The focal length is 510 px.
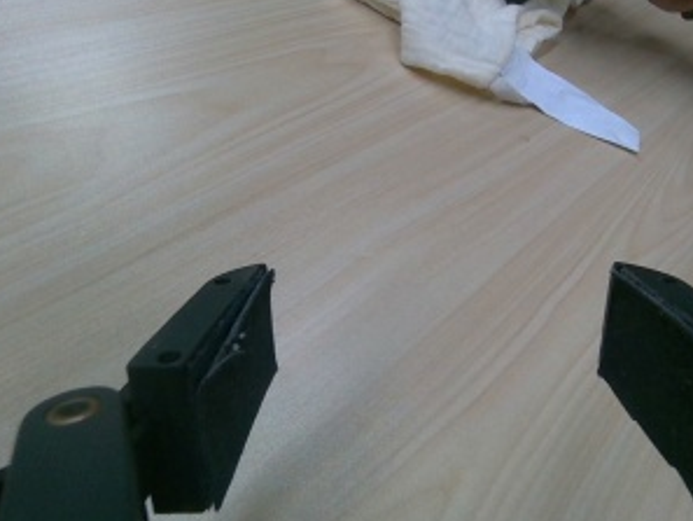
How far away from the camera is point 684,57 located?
0.371 m

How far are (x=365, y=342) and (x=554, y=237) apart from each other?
107mm

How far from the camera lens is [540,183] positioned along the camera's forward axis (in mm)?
243

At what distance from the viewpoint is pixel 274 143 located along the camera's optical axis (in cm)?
22.5

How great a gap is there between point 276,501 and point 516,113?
23.2 centimetres

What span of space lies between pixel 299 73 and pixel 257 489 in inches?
7.72

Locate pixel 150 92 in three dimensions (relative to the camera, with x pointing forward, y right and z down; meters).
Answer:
(0.230, -0.085, -0.074)

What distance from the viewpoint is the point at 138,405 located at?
0.068 metres

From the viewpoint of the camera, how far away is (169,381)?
0.218ft

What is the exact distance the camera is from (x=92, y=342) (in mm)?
159

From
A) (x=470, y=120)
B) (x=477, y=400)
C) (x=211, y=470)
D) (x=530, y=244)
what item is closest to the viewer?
(x=211, y=470)

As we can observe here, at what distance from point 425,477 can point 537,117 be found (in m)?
0.211

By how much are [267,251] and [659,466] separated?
158mm

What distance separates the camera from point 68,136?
206 mm

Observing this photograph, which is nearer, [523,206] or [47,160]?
[47,160]

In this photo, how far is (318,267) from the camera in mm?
190

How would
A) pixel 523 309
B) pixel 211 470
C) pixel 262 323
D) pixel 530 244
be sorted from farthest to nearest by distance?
1. pixel 530 244
2. pixel 523 309
3. pixel 262 323
4. pixel 211 470

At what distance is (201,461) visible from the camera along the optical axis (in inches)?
2.72

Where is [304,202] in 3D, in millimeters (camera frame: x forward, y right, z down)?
(208, -16, -24)

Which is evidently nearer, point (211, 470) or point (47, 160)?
point (211, 470)

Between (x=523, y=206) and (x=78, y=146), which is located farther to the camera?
(x=523, y=206)

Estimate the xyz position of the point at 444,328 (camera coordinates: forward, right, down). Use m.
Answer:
(0.184, 0.036, 0.025)

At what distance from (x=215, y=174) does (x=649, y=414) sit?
17.4 centimetres
